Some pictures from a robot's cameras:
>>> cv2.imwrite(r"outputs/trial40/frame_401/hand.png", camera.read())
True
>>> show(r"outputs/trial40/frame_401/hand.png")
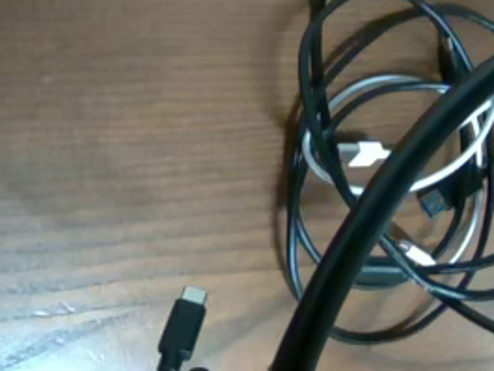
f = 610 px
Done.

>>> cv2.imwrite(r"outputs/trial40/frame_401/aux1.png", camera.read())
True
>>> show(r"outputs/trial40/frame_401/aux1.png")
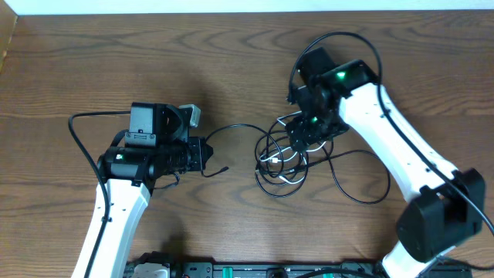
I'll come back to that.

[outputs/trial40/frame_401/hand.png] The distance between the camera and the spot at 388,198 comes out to 8 cm.
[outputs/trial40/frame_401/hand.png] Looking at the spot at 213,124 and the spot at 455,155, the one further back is the spot at 455,155.
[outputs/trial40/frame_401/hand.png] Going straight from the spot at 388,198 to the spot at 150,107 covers 18 cm.
